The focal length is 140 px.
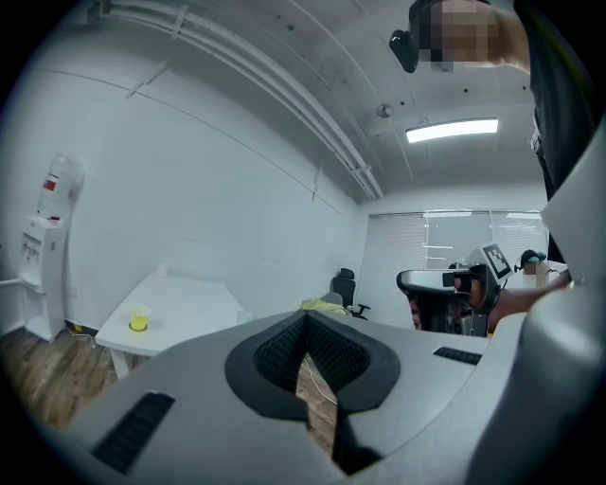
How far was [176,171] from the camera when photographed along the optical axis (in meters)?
0.841

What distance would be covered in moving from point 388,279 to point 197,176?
2.828m

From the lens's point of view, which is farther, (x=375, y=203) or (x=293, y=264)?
(x=375, y=203)

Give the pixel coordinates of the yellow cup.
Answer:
(139, 319)

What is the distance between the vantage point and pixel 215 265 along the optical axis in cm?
113.4

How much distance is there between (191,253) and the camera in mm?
992

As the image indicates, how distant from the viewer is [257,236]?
1403 mm

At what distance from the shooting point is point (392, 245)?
2223mm

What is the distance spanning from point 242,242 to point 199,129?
1.122 m

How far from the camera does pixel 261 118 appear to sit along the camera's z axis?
4.241 feet

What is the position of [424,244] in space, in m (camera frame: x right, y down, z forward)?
(1.925, 0.046, 1.870)

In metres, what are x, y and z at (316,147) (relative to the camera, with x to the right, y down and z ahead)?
(0.205, -1.449, 1.945)

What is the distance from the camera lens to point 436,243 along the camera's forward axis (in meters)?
1.737

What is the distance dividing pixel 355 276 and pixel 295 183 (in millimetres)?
1909

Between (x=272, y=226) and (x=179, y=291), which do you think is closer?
(x=179, y=291)

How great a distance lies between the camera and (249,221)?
134.0cm

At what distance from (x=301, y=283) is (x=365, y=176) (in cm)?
206.6

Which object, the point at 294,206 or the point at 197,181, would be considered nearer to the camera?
the point at 197,181
